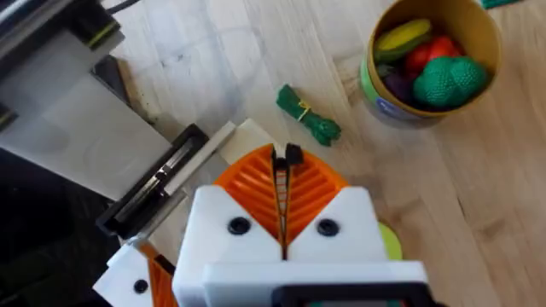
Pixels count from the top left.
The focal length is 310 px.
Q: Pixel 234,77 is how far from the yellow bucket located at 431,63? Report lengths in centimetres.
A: approx. 25.8 cm
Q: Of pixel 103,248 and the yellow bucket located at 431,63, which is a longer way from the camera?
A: pixel 103,248
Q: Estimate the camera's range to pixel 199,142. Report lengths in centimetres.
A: approx. 24.9 cm
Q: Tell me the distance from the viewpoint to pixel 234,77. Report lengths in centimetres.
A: approx. 45.4 cm
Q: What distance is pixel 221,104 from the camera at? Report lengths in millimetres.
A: approx. 448 mm
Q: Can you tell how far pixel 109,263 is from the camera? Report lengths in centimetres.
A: approx. 24.6 cm
